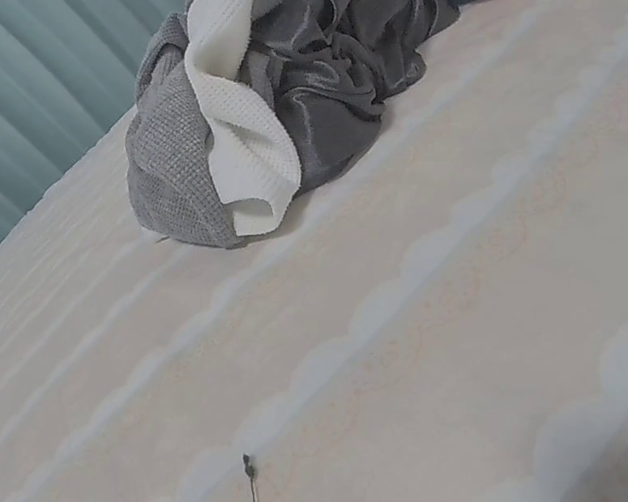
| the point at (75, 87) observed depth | 1280 millimetres |
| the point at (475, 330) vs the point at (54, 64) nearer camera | the point at (475, 330) |
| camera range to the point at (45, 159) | 1269 millimetres |
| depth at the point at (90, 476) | 148 millimetres |
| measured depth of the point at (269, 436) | 133 millimetres |
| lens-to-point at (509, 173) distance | 182 millimetres |
